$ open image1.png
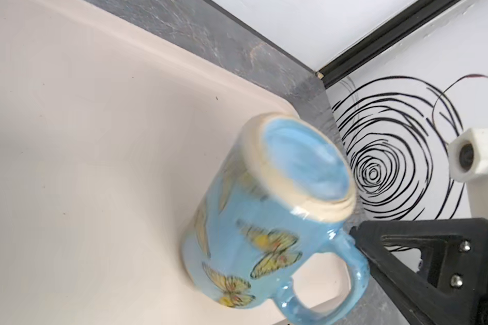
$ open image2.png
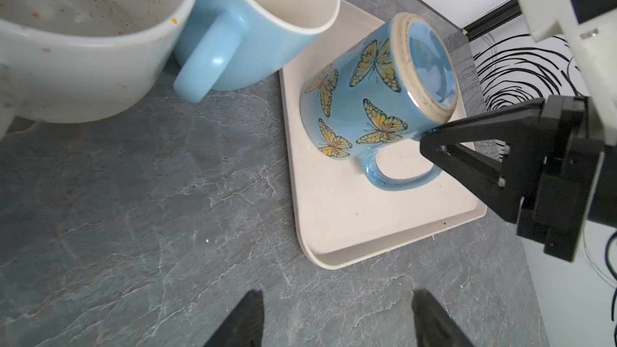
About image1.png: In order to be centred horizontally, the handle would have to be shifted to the left.
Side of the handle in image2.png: left.
